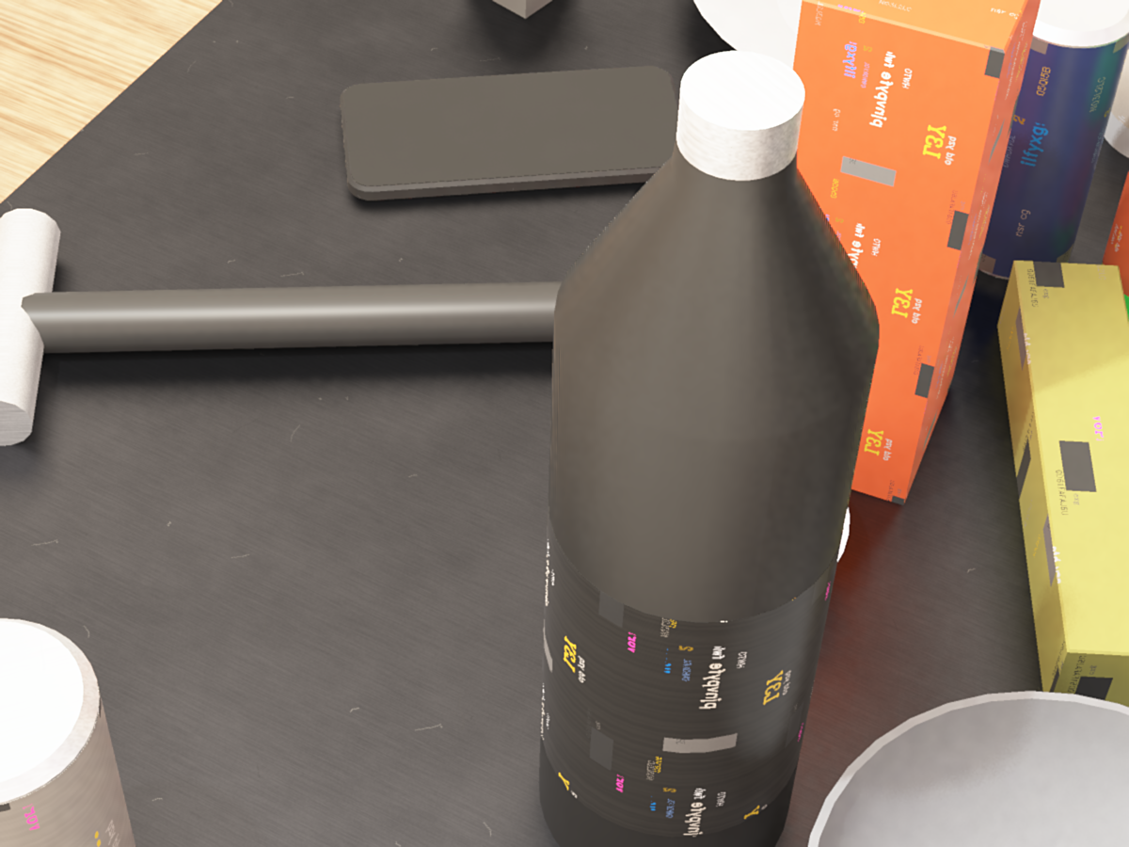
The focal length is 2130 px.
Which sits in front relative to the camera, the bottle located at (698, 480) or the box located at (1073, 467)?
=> The bottle.
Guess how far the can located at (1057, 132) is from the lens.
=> 33.8 inches.
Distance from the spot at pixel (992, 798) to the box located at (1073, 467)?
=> 5.5 inches.
